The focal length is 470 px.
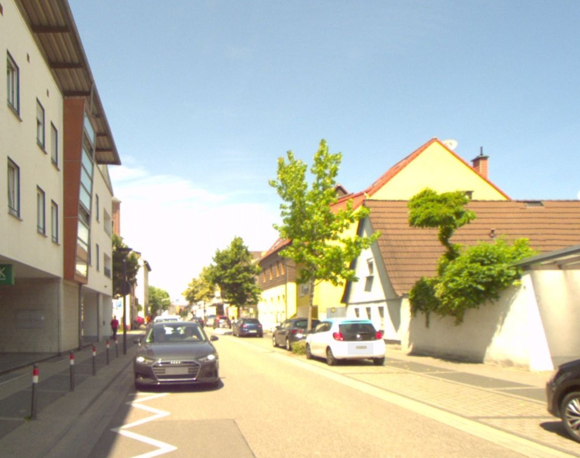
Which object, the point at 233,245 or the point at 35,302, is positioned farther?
the point at 233,245

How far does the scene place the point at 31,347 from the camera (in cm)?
1530

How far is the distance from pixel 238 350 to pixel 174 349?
39.6 feet

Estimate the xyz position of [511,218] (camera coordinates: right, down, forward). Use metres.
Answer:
(9.49, -0.18, 24.88)

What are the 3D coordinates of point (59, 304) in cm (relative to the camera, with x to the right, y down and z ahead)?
(-846, 263, 1583)

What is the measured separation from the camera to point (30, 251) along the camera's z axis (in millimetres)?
12481

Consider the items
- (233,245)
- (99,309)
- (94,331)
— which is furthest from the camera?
(233,245)

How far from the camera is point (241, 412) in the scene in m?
7.71

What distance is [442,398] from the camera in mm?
9971

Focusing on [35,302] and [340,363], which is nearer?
[340,363]

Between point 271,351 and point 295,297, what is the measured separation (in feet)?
53.5

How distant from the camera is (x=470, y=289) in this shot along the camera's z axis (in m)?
14.8

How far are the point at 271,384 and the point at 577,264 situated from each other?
804 centimetres

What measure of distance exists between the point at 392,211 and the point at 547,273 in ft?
33.5

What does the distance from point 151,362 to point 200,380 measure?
1154 mm

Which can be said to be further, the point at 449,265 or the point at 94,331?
the point at 94,331

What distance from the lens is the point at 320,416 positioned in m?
7.75

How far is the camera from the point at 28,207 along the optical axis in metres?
12.5

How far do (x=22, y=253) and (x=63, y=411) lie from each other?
627 centimetres

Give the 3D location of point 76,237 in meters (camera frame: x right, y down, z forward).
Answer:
(-7.99, 0.16, 16.66)

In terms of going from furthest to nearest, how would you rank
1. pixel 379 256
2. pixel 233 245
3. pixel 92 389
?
pixel 233 245 → pixel 379 256 → pixel 92 389

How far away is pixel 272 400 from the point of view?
29.6ft

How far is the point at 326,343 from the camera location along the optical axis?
48.8 ft
